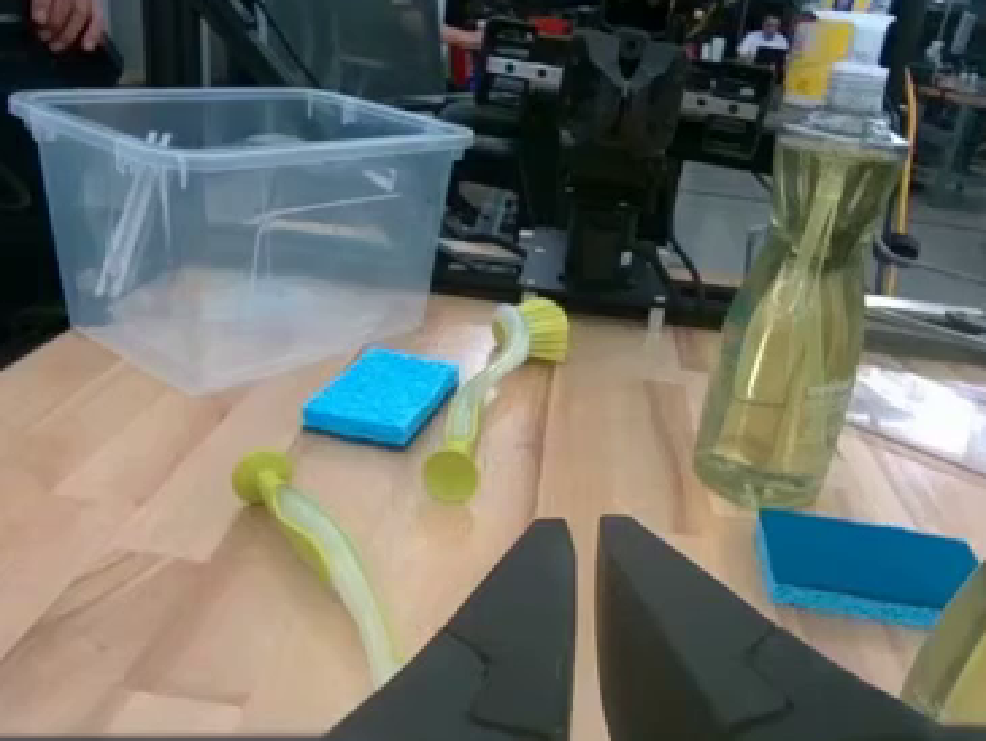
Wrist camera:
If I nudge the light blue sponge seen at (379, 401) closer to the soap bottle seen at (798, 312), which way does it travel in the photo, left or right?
right

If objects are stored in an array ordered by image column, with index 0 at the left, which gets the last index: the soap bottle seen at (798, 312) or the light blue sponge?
the soap bottle

